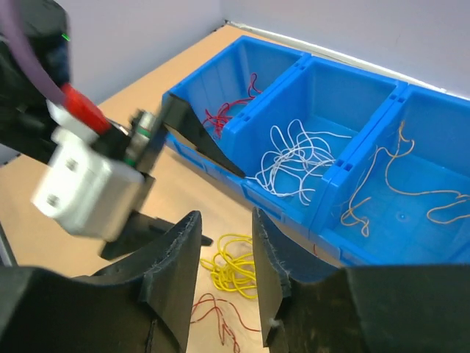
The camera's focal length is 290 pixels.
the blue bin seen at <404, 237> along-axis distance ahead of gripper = 10 centimetres
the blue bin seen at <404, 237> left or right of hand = right
